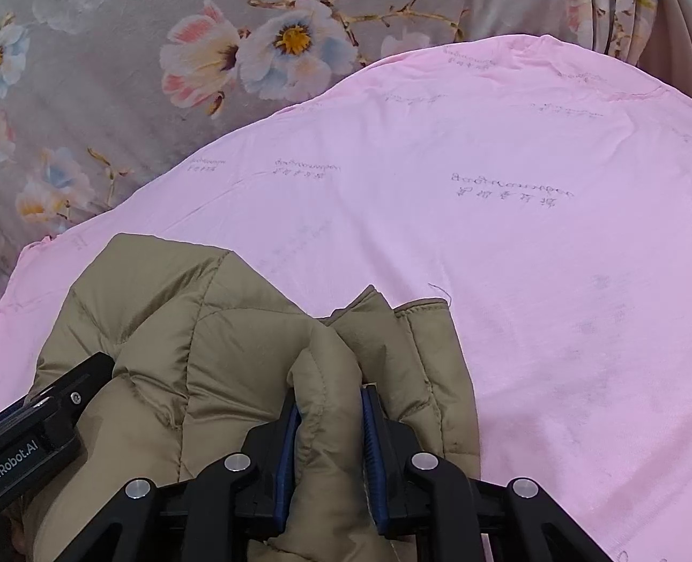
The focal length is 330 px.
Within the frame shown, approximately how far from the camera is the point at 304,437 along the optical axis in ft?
0.286

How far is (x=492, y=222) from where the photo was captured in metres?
0.207

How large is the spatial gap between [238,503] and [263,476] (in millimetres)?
10

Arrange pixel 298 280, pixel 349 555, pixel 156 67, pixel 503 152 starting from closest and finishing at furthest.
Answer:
1. pixel 349 555
2. pixel 298 280
3. pixel 503 152
4. pixel 156 67

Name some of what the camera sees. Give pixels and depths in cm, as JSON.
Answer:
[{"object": "jacket", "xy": [206, 345], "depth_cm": 11.4}, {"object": "pink sheet", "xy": [549, 281], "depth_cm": 15.8}]

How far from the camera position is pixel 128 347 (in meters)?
0.122

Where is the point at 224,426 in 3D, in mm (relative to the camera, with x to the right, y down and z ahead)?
(-43, 50, 102)

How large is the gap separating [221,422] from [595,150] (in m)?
0.363

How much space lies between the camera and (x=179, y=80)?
19.38 inches

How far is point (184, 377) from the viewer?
0.111 m

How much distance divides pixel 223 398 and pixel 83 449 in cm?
7.0

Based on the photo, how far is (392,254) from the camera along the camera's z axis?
0.708 ft

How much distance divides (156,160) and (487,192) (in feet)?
2.199

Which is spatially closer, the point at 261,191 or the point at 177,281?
the point at 177,281

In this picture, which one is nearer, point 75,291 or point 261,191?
point 75,291

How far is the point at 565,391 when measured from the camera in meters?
0.114

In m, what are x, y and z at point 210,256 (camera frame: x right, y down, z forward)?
(-0.060, -0.012, 0.140)

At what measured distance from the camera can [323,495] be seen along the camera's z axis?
0.072 m
